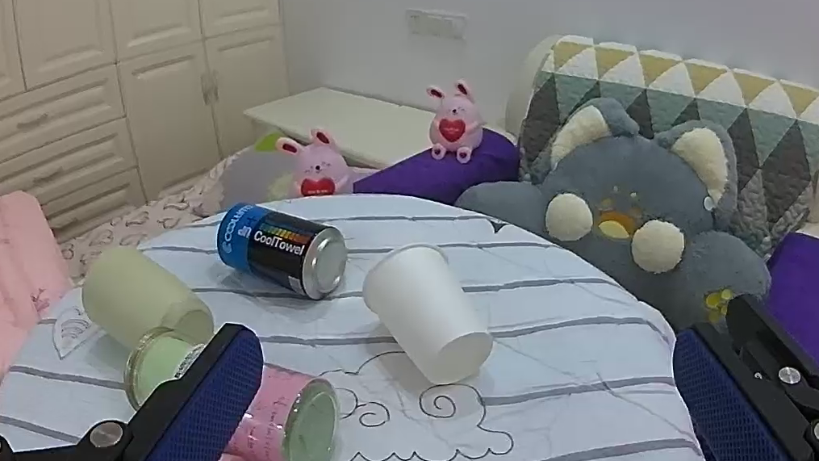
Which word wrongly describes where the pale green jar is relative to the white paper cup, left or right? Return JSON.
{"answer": "right"}
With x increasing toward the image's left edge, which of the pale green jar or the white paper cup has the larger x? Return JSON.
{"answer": "the pale green jar"}
